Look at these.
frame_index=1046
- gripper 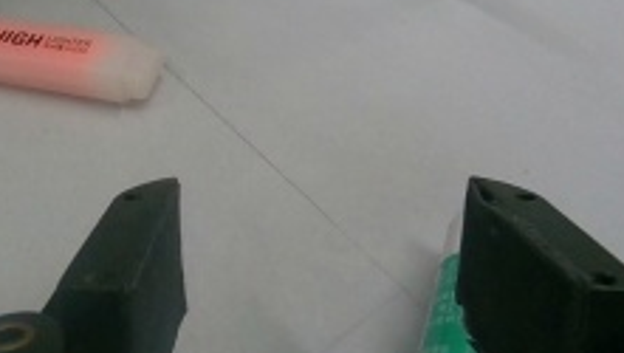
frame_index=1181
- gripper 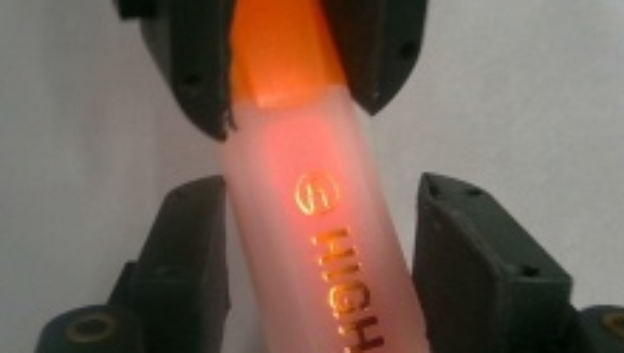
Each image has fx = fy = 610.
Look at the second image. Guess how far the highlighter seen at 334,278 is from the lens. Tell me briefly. Estimated at 0.093m.
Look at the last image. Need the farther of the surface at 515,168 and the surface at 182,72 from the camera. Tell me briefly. The surface at 515,168 is deeper.
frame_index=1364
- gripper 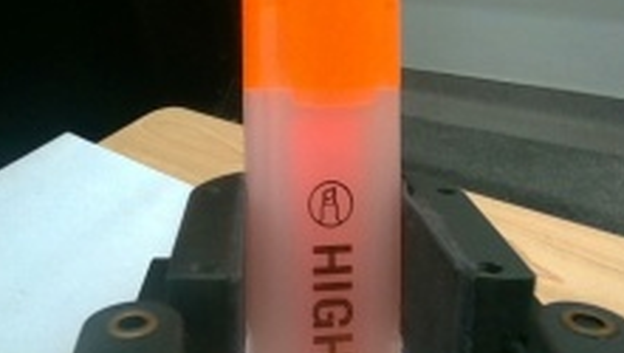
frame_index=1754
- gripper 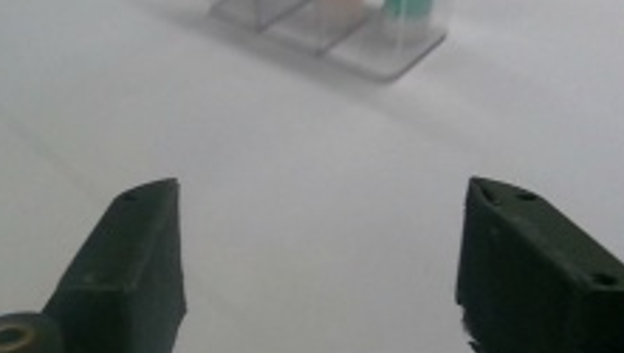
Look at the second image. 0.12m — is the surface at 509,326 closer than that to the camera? yes
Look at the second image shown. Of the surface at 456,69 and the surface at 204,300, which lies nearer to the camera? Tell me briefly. I'd say the surface at 204,300.
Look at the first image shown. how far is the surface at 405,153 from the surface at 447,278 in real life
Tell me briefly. Estimated: 0.060m.
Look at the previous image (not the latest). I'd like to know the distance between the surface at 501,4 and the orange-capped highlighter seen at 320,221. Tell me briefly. ~1.573m
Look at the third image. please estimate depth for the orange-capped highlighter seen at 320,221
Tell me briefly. 0.092m.
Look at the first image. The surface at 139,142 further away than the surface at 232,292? yes
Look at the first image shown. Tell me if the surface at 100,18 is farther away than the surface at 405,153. yes
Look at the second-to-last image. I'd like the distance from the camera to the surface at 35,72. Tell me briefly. 1.136m from the camera.
